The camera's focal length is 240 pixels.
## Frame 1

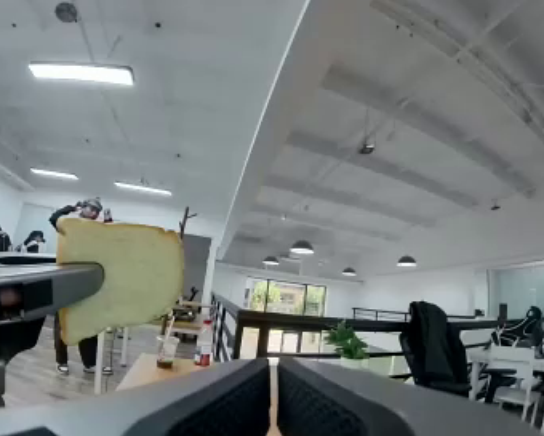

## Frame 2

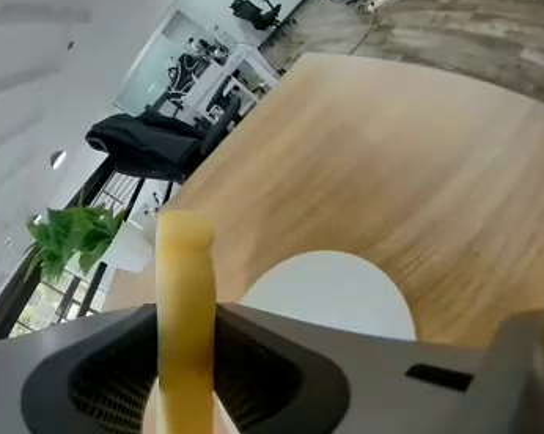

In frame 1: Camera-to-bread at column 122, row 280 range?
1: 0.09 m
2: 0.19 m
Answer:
2
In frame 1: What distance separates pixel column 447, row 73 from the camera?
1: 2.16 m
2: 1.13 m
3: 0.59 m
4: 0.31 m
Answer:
1
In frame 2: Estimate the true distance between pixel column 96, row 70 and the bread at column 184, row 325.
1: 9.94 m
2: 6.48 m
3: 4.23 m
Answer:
2
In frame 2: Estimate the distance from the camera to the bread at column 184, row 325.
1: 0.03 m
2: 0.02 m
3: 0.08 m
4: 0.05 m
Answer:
3
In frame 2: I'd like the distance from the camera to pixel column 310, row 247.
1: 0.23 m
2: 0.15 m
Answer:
1
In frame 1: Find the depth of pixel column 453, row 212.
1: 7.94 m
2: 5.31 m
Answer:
2
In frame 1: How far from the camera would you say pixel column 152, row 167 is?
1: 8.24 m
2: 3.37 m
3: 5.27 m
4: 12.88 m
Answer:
3
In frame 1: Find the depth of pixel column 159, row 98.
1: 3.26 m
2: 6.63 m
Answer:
1
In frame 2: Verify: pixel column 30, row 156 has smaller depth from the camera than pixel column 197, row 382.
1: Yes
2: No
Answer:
2
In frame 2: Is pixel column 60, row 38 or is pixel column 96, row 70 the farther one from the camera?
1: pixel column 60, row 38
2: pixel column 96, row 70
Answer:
2
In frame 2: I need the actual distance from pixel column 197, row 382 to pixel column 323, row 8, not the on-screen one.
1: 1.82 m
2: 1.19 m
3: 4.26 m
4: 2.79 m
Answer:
3
